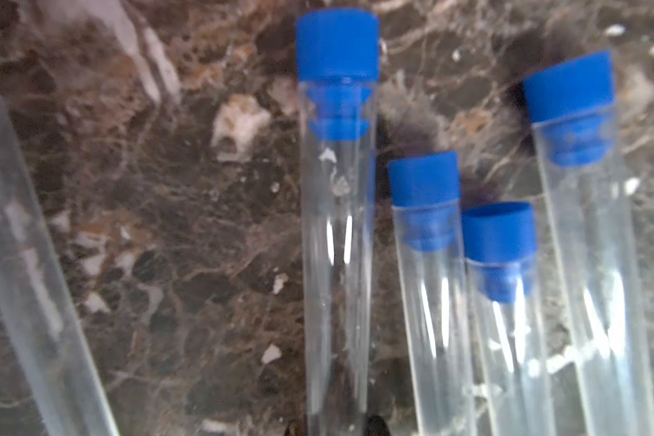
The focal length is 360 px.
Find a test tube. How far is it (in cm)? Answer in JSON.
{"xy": [568, 93], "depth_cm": 7.4}
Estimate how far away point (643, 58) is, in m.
0.08
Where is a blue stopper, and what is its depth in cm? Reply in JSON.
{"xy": [425, 177], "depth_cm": 8.1}
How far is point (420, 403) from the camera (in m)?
0.10
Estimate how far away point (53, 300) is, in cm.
10.3
